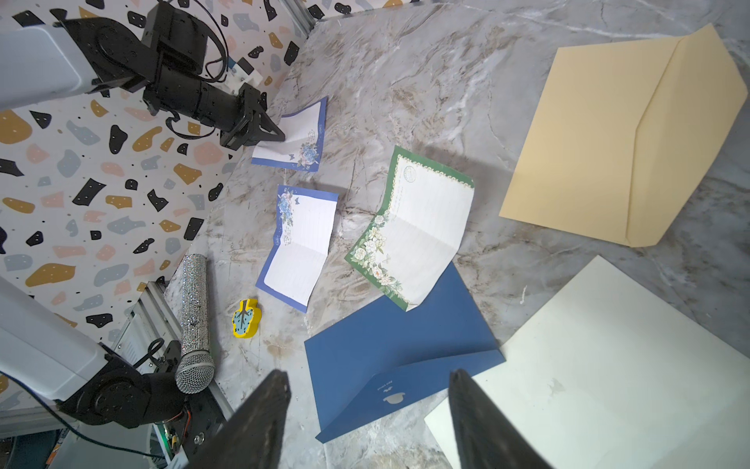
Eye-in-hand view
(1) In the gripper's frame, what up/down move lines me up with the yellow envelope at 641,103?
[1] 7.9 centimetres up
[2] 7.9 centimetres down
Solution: 1
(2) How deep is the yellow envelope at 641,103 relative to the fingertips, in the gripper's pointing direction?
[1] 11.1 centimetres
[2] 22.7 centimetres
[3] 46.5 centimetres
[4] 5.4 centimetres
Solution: 2
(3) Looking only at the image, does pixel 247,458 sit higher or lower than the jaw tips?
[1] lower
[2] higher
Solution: 1
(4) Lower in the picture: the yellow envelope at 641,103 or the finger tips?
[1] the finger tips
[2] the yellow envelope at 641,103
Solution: 1
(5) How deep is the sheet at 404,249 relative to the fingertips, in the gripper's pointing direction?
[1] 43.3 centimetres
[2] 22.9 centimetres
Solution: 2
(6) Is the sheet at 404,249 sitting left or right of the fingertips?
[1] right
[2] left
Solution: 1
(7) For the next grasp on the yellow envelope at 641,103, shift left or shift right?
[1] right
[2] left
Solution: 1
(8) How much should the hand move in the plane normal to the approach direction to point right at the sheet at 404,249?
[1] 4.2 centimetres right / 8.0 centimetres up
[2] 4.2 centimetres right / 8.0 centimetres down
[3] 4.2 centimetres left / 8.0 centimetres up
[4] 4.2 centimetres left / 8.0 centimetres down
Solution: 2
